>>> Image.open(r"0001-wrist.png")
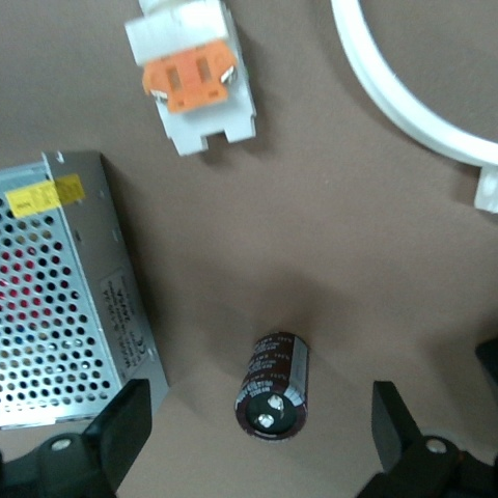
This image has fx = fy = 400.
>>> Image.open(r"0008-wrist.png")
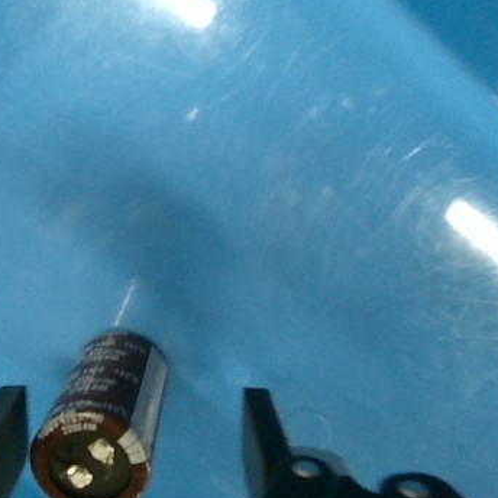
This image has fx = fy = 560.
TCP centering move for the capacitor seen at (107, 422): left by 0.4 cm, up by 1.6 cm
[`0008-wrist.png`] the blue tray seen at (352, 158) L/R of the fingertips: right
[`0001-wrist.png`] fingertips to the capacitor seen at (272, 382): 1.2 cm
